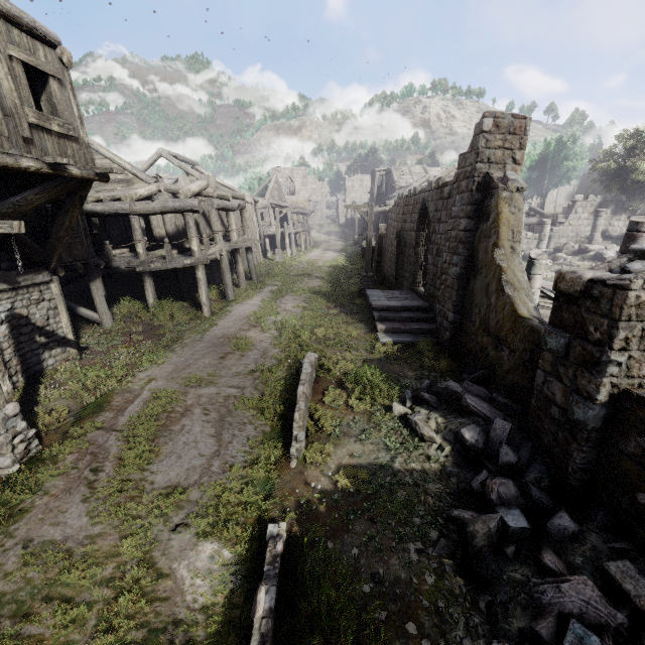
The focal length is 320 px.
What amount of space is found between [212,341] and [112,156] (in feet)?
35.4

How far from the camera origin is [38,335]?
9492 mm

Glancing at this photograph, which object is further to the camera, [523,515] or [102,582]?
[523,515]

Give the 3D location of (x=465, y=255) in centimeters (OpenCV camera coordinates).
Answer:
(427, -201, 965)

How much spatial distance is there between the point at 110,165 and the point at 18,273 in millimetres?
8816

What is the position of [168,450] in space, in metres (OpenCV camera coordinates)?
(-3.11, 2.60, 6.53)

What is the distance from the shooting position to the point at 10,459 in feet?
20.3

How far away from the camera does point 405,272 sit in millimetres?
17281

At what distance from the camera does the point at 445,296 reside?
426 inches

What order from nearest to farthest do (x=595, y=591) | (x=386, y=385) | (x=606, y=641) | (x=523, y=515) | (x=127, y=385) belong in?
(x=606, y=641) → (x=595, y=591) → (x=523, y=515) → (x=386, y=385) → (x=127, y=385)

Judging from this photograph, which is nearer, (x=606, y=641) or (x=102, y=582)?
(x=606, y=641)

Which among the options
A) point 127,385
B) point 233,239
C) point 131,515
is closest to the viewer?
point 131,515

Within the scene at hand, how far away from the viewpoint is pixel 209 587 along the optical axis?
436 cm

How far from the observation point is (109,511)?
5359mm

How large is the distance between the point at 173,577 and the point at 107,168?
9.48m

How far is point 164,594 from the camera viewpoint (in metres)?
4.25

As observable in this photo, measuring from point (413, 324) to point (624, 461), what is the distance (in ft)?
26.8

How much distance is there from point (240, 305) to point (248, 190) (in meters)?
50.2

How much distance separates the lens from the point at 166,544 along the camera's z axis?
482cm

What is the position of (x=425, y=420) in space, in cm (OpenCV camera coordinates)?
(237, 225, 739)

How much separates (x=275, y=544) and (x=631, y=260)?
7.01 metres

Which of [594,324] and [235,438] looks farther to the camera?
[235,438]

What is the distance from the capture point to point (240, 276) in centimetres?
1852
